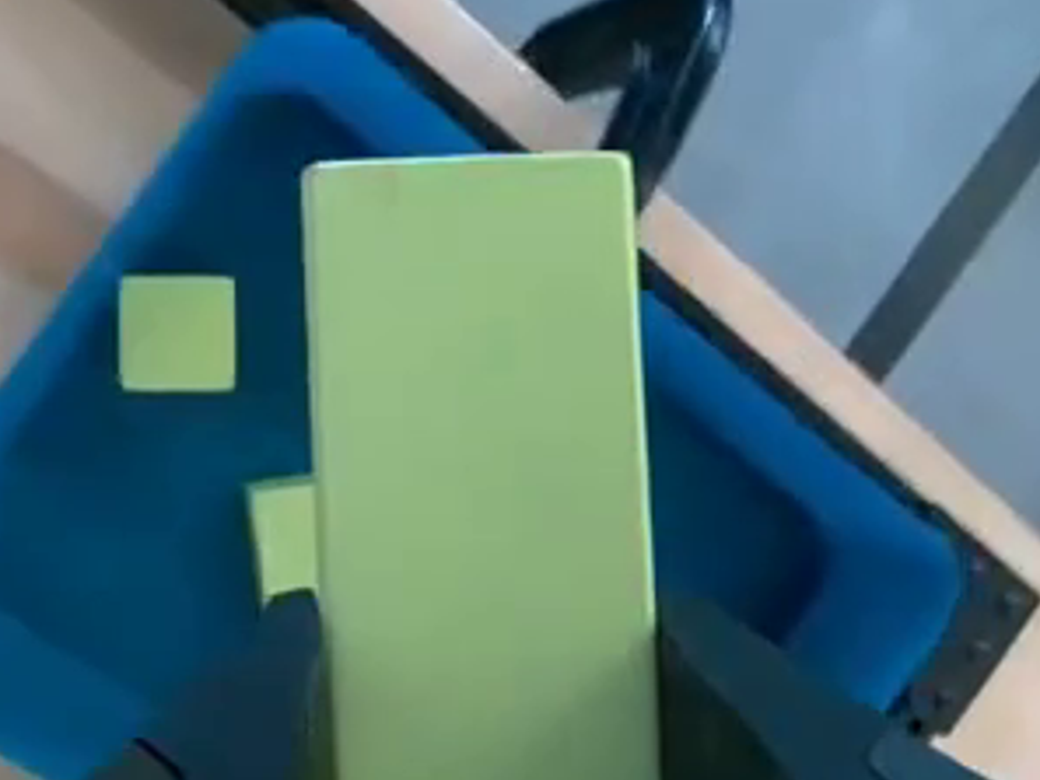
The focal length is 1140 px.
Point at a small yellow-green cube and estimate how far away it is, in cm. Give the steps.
Position in the image: (180, 306)
Edge pixels: (120, 334), (232, 334)
Size in the image = 232 - 120 = 112 px
Real size ≈ 2.9 cm
Distance = focal length · real size / size in the image = 1140 · 2.9 / 112 = 29.5 cm
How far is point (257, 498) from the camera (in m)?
0.324
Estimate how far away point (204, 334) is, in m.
0.296
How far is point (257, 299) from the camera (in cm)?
33.1
